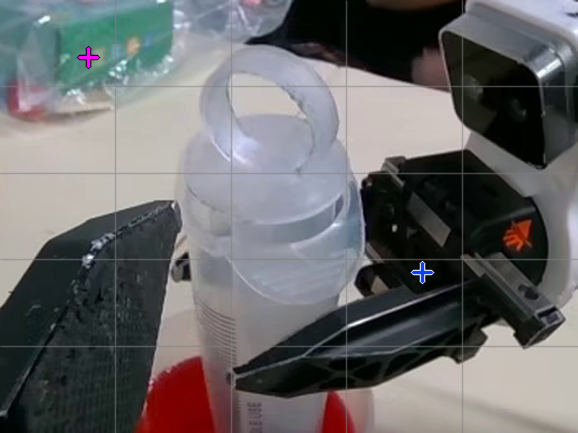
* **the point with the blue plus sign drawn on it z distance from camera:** 209 millimeters
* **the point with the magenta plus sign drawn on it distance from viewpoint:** 559 millimeters
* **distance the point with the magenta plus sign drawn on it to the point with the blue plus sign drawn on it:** 440 millimeters
